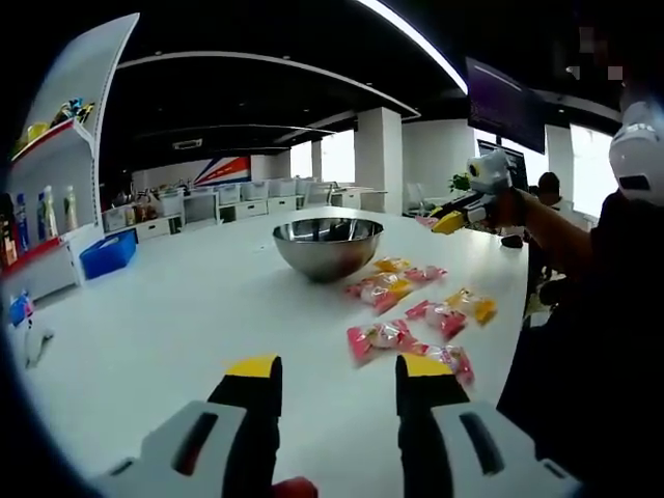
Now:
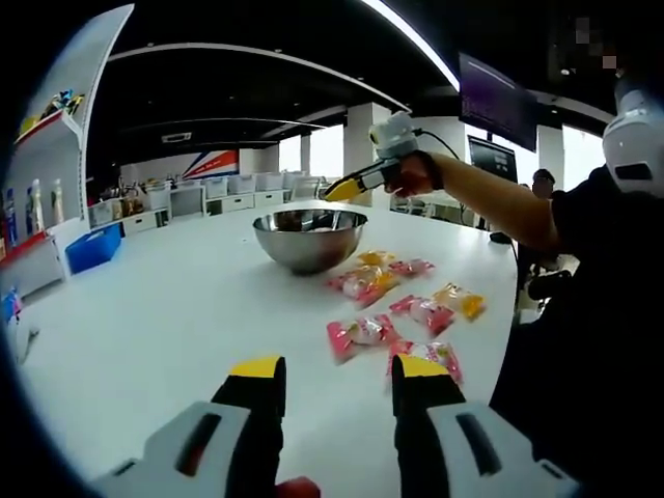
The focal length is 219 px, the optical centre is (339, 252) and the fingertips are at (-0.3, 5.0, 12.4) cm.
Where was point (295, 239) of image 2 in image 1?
[314, 248]
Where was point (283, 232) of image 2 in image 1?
[302, 242]
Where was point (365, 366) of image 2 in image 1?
[382, 369]
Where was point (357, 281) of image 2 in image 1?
[374, 288]
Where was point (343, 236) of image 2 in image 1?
[361, 245]
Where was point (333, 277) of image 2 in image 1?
[351, 284]
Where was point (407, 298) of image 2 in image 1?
[422, 303]
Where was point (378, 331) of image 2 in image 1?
[395, 335]
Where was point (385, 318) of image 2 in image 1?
[402, 323]
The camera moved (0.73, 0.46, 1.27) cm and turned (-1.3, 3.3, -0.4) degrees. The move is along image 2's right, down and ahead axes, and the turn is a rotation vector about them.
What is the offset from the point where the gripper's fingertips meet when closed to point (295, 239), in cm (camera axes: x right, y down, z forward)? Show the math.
Same point in image 1: (314, 248)
Lens distortion: small
With the camera's turn undone = (314, 248) rotated by (1.3, -3.3, 0.4) degrees = (301, 243)
Shift in x = 301 - 295 = 6 px, too small to triangulate
Estimated depth ≈ 28.9 cm
Right of the camera = (x - centre x) * depth / focal length = (295 - 339) * 28.9 / 219 = -5.8 cm
Down from the camera = (y - centre y) * depth / focal length = (239 - 252) * 28.9 / 219 = -1.7 cm
Offset = (right, down, depth) - fingertips = (-5.8, -1.7, 28.9) - (-0.3, 5.0, 12.4) = (-5.5, -6.7, 16.5) cm
Would closing now pinch that exact spot? no
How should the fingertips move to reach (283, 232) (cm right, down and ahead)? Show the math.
Same point in image 1: (302, 242)
Lens distortion: small
With the camera's turn undone = (302, 242) rotated by (1.3, -3.3, 0.4) degrees = (289, 237)
Shift in x = 289 - 283 = 6 px, too small to triangulate
Estimated depth ≈ 28.6 cm
Right of the camera = (x - centre x) * depth / focal length = (283 - 339) * 28.6 / 219 = -7.3 cm
Down from the camera = (y - centre y) * depth / focal length = (232 - 252) * 28.6 / 219 = -2.6 cm
Offset = (right, down, depth) - fingertips = (-7.3, -2.6, 28.6) - (-0.3, 5.0, 12.4) = (-7.0, -7.6, 16.2) cm
Would closing now pinch that exact spot? no
